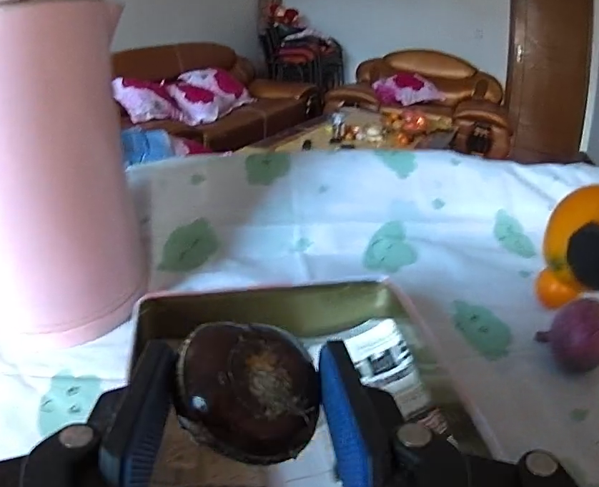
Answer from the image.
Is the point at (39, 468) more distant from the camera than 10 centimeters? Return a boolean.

False

